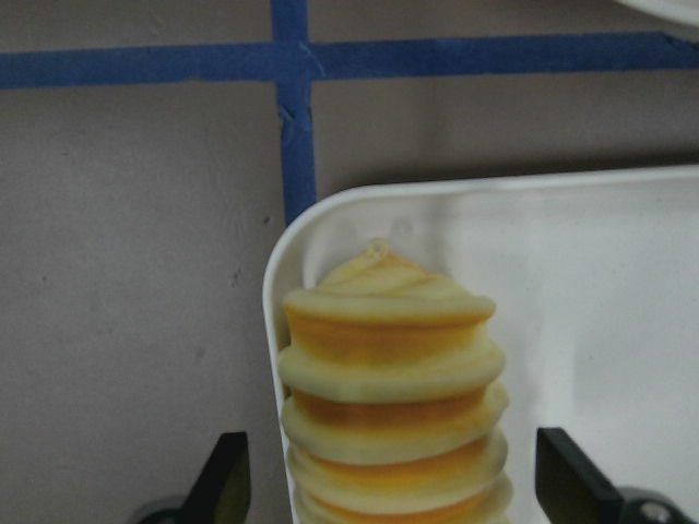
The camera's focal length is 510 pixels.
(1) Give an estimate of the distance between the bread at (x=389, y=370) and the spot at (x=528, y=34).
Solution: Approximately 9.9cm.
(2) distance from camera to the bread at (x=389, y=370)?
Solution: Approximately 12.6cm.
(3) How distant is the spot at (x=476, y=465) from the spot at (x=369, y=287)?
Solution: Approximately 5.5cm.
(4) Which is at less depth: the spot at (x=528, y=34) or the spot at (x=638, y=455)?
Solution: The spot at (x=528, y=34).
(5) If you measured from the camera, would the spot at (x=476, y=465) or the spot at (x=94, y=173) be closer?
Solution: The spot at (x=476, y=465).
(6) Is the spot at (x=448, y=298) nearer the camera than the spot at (x=271, y=175), or is it the reverse?
Solution: The spot at (x=448, y=298).
(7) I need to know if the spot at (x=369, y=287) is closer than 21cm to the camera.
Solution: Yes.
